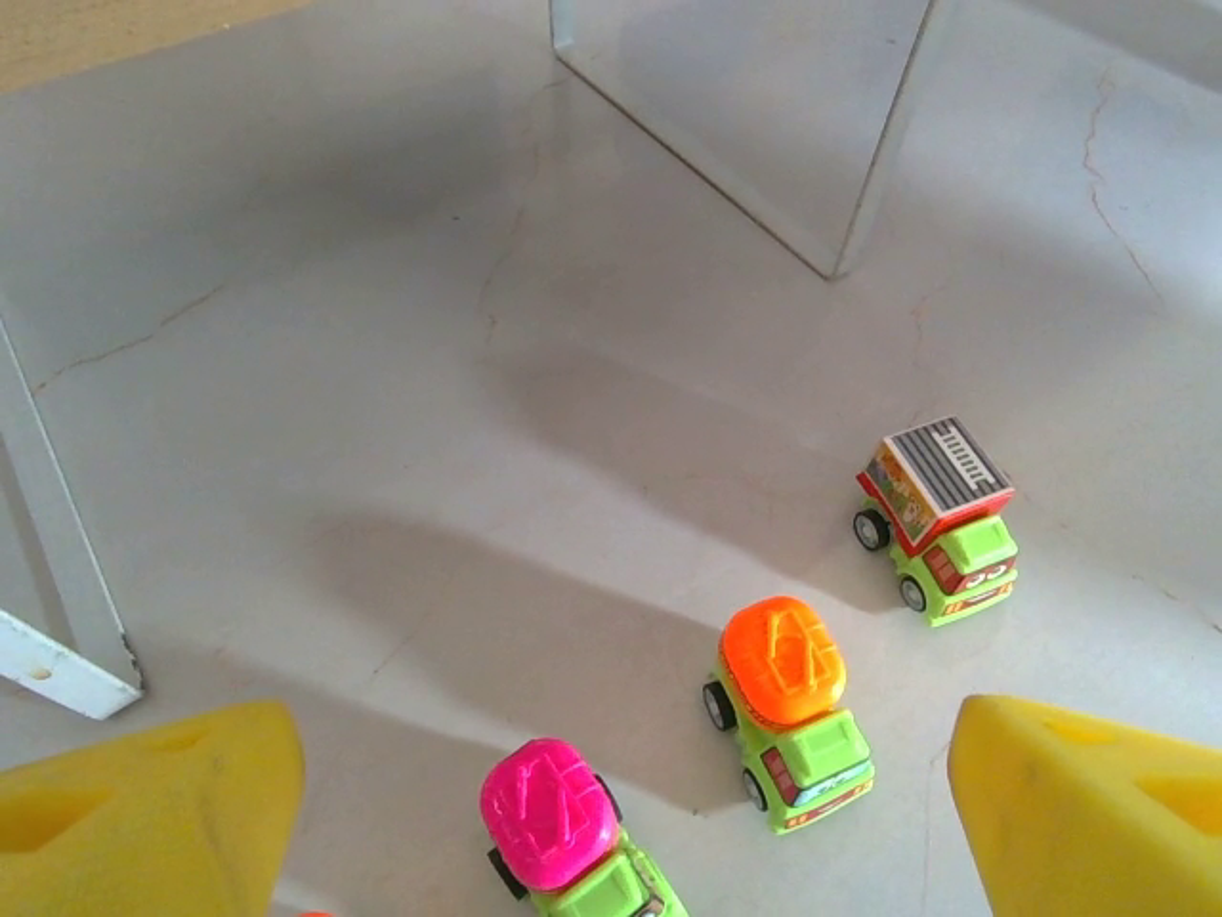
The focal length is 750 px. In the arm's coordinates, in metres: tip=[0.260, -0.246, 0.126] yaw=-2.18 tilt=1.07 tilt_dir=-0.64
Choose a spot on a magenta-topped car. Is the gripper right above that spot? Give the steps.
Magenta-topped car: pixel (566, 854)
Spot straight below the gripper: (607, 841)
Error right in the image ≈ -0.008 m
Error up in the image ≈ -0.002 m
Image right, in the arm's axes = (cos(yaw), sin(yaw)) = (cos(-2.18), sin(-2.18)) = (-0.572, -0.820)
Image up, in the arm's axes = (-sin(yaw), cos(yaw)) = (0.820, -0.572)
Move = error right × image right + error up × image up = -0.008 × (-0.572, -0.820) + (-0.002) × (0.820, -0.572) = (0.003, 0.008) m
Goal = tip + move = (0.260, -0.246) + (0.003, 0.008) = (0.263, -0.238) m
Length of the move = √(0.003² + 0.008²) = 0.009 m
Lined up (within 0.02 m)? 0.009 < 0.02, so yes
